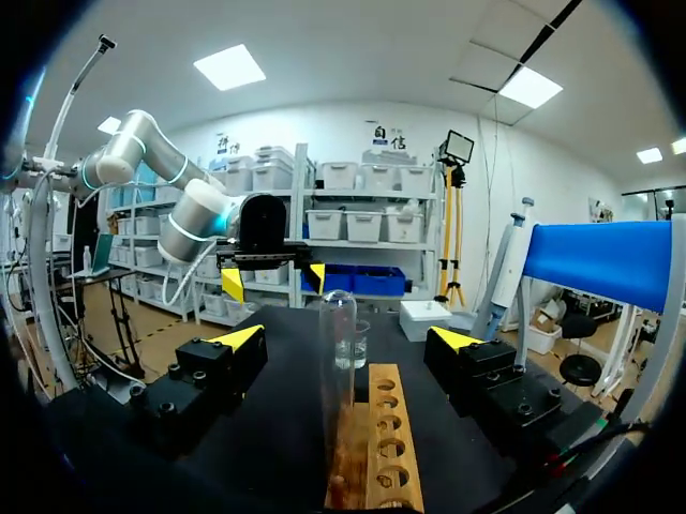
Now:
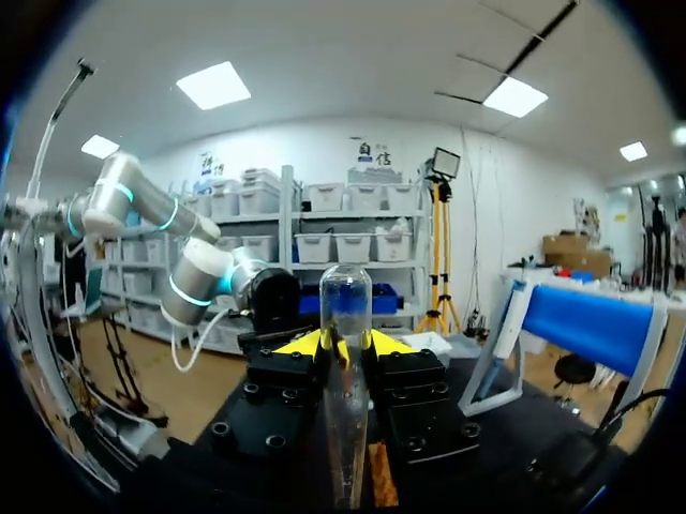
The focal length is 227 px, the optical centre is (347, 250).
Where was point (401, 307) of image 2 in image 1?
[409, 291]
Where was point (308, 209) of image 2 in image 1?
[320, 187]
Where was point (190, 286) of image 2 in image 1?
[188, 220]
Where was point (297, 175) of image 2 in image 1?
[311, 154]
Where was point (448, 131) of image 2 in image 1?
[464, 118]
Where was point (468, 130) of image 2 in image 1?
[485, 119]
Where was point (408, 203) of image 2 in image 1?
[421, 186]
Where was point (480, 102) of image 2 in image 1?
[496, 91]
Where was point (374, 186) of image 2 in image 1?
[388, 167]
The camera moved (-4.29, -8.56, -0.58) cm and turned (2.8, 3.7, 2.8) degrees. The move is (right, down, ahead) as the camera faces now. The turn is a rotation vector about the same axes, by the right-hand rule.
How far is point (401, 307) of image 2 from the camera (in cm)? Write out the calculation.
Same point in image 1: (409, 291)
Lens distortion: small
Without the rotation = (409, 291) rotated by (-2.8, -3.7, -2.8) degrees = (396, 299)
Parallax in y = 299 - 307 = -8 px, too small to triangulate
Depth ~ 189.8 cm
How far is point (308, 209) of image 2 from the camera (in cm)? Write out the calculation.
Same point in image 1: (320, 187)
Lens distortion: small
Without the rotation = (320, 187) rotated by (-2.8, -3.7, -2.8) degrees = (303, 200)
Parallax in y = 200 - 209 = -9 px, too small to triangulate
Depth ~ 207.4 cm
